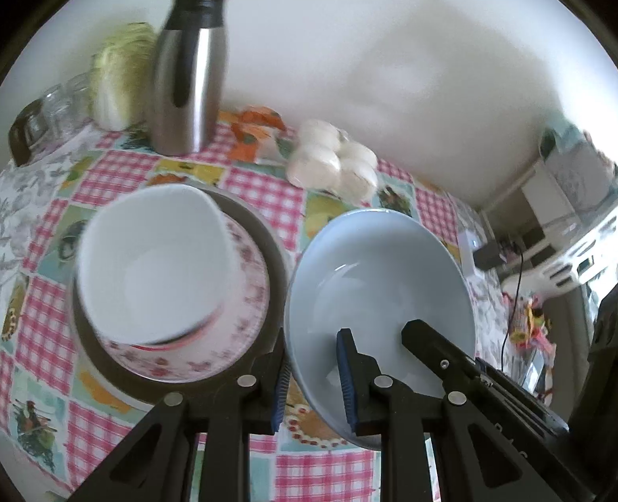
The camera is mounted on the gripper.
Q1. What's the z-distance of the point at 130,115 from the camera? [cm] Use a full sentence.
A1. Judging by eye, the point at 130,115 is 29.4 centimetres from the camera.

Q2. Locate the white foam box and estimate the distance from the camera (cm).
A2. The camera can't see the white foam box from here.

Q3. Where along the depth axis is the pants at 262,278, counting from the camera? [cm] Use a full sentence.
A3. I'd need a view that shows the pants, and this one doesn't.

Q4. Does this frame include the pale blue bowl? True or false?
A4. True

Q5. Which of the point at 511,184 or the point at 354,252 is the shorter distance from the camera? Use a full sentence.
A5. Between the point at 511,184 and the point at 354,252, the one that comes first in depth is the point at 354,252.

